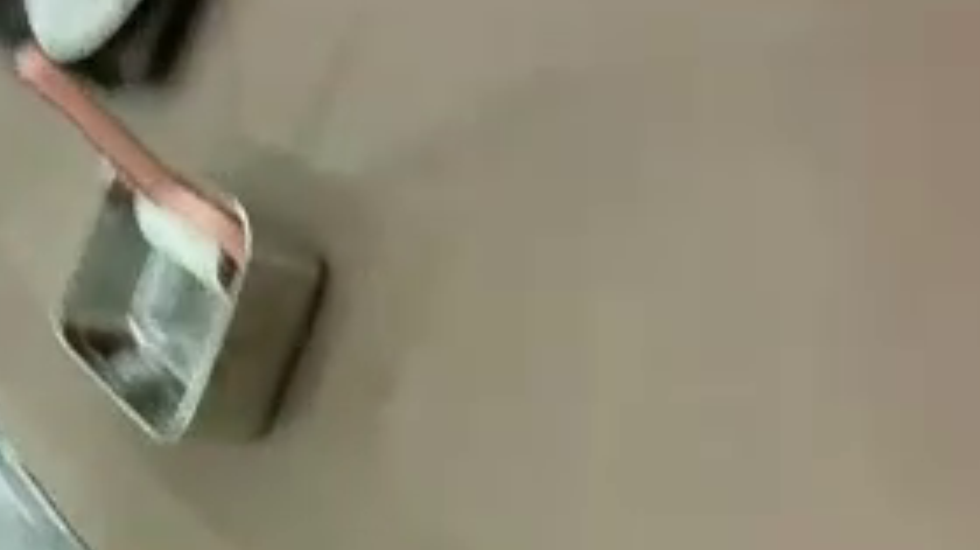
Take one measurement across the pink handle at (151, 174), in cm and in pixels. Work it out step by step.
Physical size: about 15.0 cm
Opposite edges: (16, 59), (242, 252)
Size in pixels = sqrt((242 - 16)^2 + (252 - 59)^2) = 297 px
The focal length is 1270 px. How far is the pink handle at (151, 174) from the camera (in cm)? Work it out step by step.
Depth = focal length * physical size / size in pixels = 1270 * 15.0 / 297 = 64.1 cm
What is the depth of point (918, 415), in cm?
38.5
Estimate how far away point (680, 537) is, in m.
0.45
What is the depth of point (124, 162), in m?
0.65
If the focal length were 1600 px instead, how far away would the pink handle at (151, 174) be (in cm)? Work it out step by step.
Depth = focal length * physical size / size in pixels = 1600 * 15.0 / 297 = 80.8 cm
